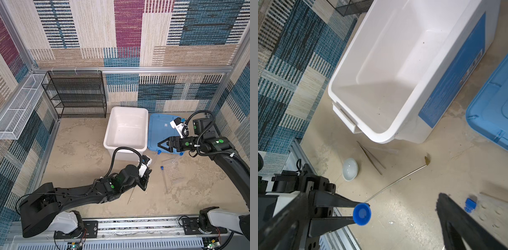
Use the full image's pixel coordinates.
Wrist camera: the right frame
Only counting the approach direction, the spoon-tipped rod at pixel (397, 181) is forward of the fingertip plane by 192 mm.
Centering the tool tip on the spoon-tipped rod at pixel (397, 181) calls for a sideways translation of 67 mm to the right.
